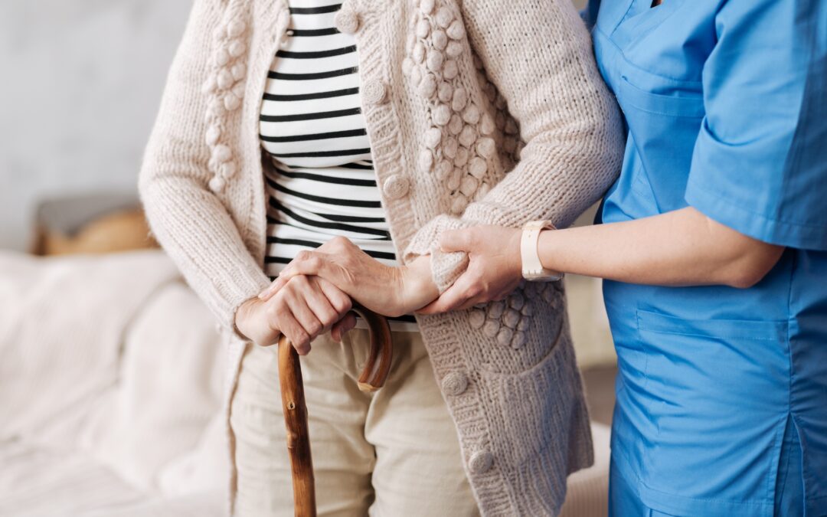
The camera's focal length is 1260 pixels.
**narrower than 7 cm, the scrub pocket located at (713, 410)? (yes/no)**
No.

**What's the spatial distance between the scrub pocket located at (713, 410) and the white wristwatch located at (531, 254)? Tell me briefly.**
About 22 cm apart.

